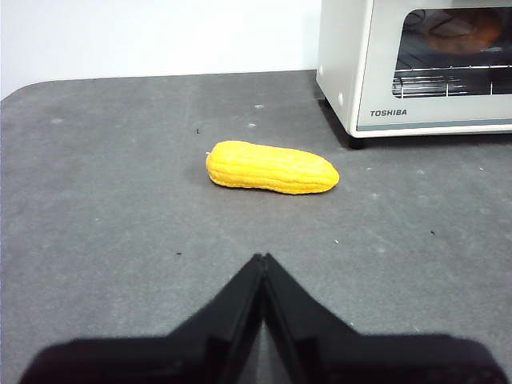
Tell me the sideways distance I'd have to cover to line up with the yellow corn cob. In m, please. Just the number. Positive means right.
-0.018
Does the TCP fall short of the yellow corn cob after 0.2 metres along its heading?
yes
